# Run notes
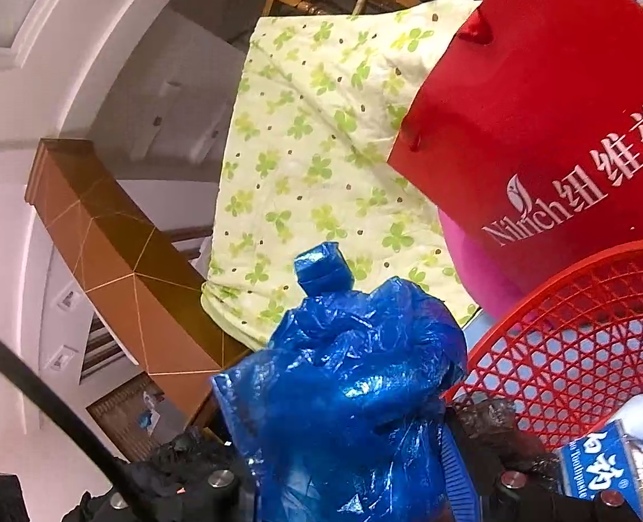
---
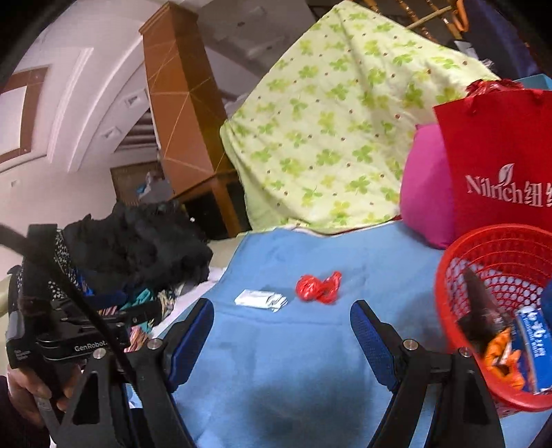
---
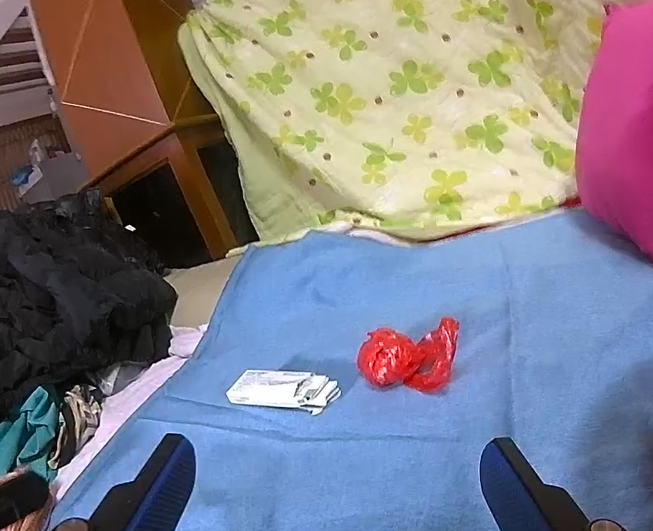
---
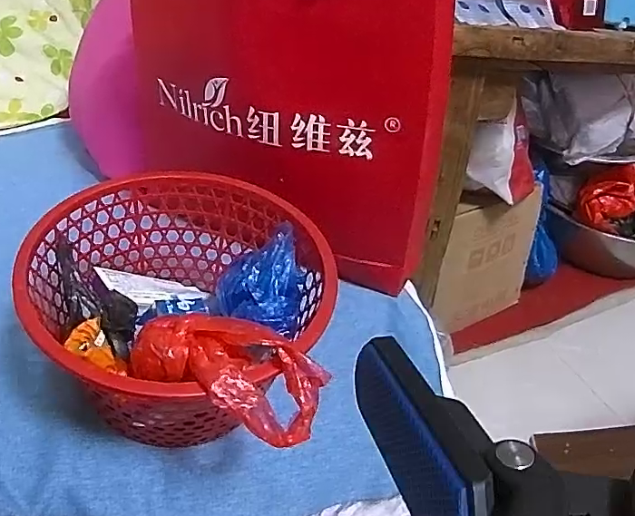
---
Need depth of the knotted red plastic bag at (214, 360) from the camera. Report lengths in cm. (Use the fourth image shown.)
Around 33.2 centimeters.

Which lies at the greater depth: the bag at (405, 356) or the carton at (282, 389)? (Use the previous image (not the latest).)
It would be the carton.

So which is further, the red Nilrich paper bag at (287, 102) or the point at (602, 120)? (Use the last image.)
The point at (602, 120) is deeper.

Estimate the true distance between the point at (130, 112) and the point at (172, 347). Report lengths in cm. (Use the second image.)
Just about 380.8 centimeters.

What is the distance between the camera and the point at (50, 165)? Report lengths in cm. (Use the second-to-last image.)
It's 372.0 centimeters away.

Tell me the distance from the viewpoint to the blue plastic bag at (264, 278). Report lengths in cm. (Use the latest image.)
Close to 40.3 centimeters.

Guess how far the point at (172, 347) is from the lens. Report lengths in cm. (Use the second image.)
Close to 7.3 centimeters.

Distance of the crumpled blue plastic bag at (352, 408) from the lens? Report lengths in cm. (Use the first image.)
Maybe 8.8 centimeters.

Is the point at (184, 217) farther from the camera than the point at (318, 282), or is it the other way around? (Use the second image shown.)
The more distant is the point at (184, 217).

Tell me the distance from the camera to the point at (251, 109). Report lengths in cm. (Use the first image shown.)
134.2 centimeters.

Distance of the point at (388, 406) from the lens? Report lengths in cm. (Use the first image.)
Looks like 8.8 centimeters.

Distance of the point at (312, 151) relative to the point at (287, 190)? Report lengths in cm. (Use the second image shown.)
Around 25.6 centimeters.

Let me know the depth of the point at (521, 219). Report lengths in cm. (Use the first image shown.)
Looks like 29.6 centimeters.

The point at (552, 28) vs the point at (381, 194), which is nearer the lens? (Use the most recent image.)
Should be the point at (381, 194).

